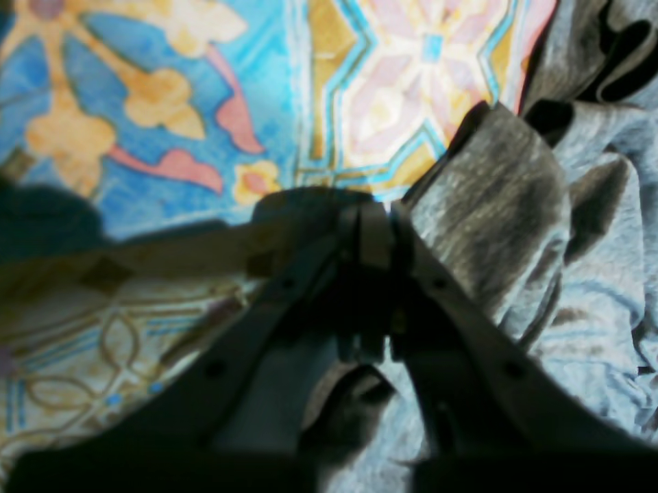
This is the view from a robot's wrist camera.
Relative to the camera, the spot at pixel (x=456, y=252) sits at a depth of 12.6cm.
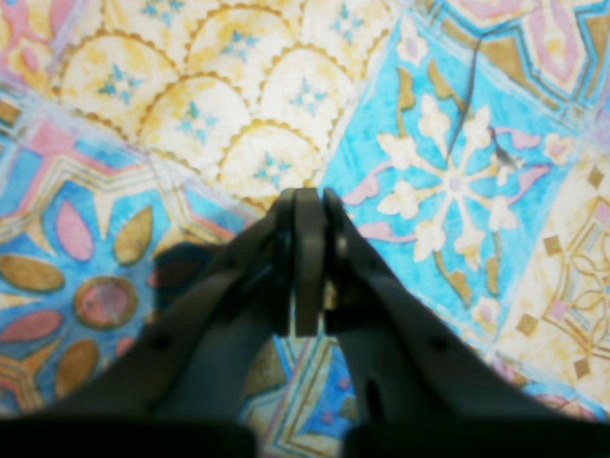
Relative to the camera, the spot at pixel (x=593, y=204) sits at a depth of 15.2cm.
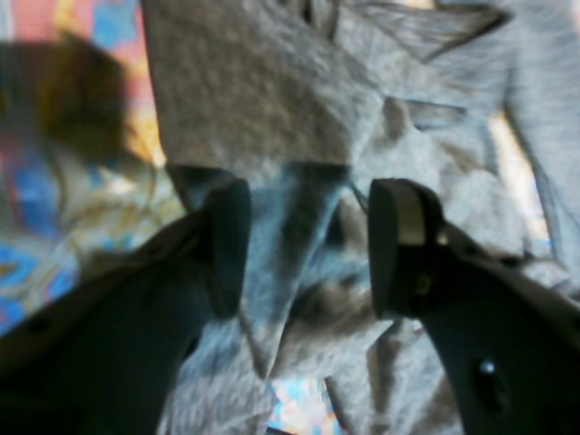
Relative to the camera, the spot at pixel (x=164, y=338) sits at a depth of 8.0cm.
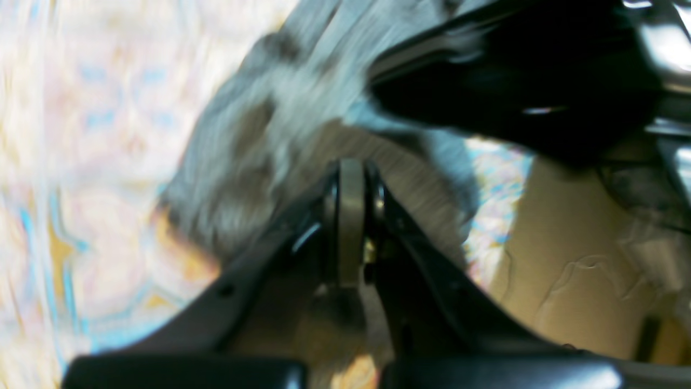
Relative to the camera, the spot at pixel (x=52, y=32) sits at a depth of 16.0cm.
